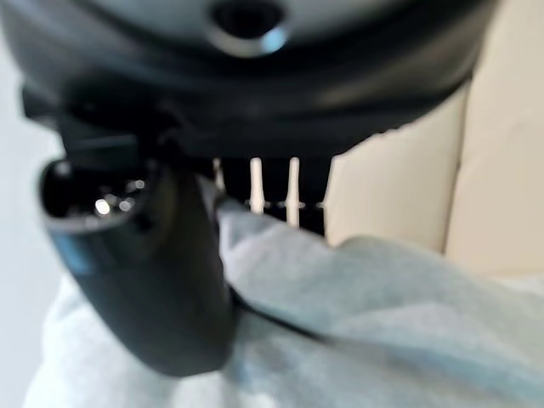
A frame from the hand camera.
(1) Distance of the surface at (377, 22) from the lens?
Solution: 4.2 centimetres
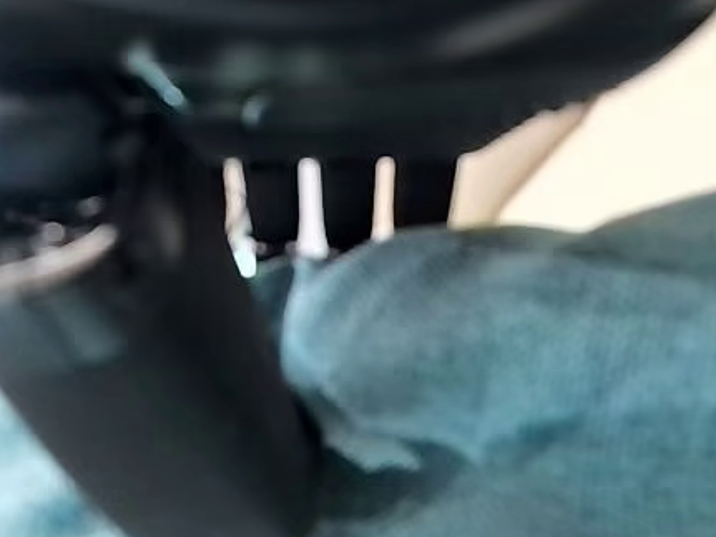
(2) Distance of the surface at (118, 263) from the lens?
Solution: 5.7 centimetres
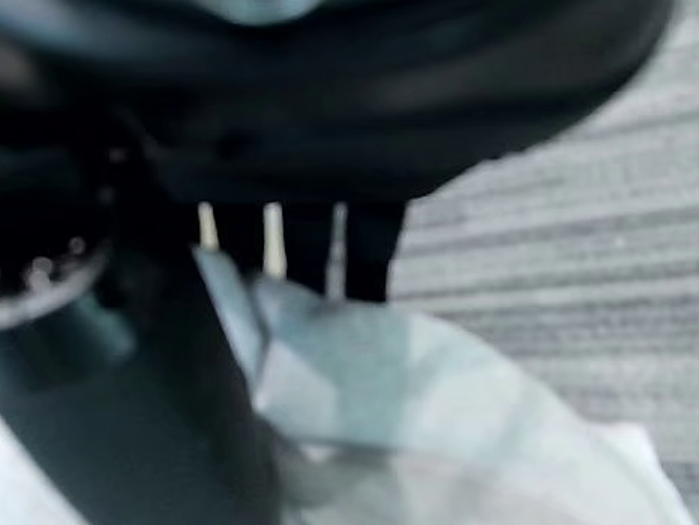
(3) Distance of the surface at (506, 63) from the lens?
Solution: 5.4 centimetres
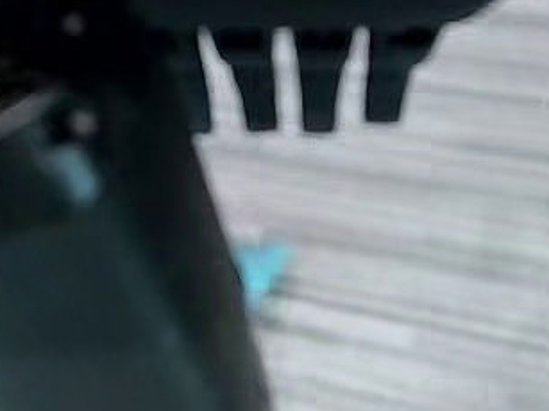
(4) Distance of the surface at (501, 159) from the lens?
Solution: 60.2 centimetres
